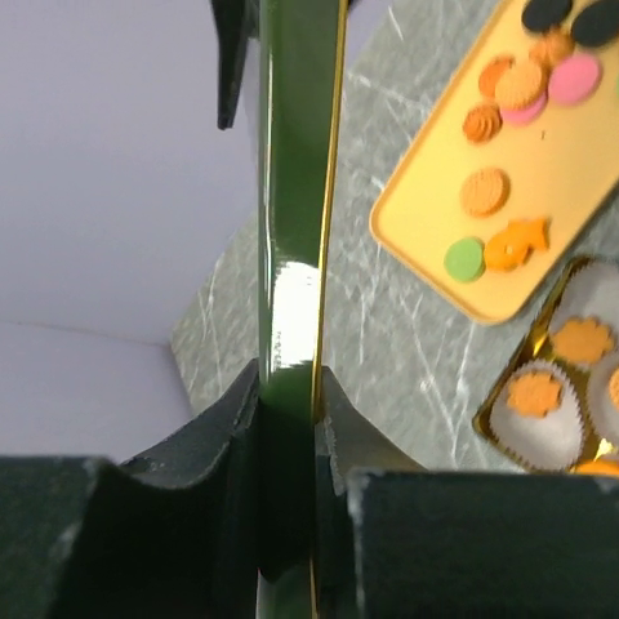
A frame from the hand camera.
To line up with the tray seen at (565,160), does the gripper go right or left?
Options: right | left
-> right
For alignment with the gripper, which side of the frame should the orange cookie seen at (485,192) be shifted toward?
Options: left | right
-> left
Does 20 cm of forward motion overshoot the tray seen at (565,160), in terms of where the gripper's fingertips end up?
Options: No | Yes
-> No
